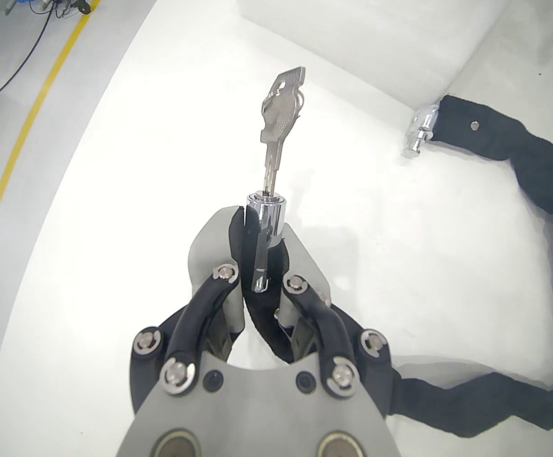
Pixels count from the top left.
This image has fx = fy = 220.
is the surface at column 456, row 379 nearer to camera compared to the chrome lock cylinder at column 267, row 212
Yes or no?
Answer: no
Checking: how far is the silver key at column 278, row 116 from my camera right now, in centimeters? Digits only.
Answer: 9.8
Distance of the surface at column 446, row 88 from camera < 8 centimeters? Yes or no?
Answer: no
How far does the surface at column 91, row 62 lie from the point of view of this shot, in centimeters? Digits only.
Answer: 108.2
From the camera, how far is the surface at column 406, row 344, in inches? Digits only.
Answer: 5.8
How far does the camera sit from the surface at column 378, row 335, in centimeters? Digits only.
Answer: 7.3
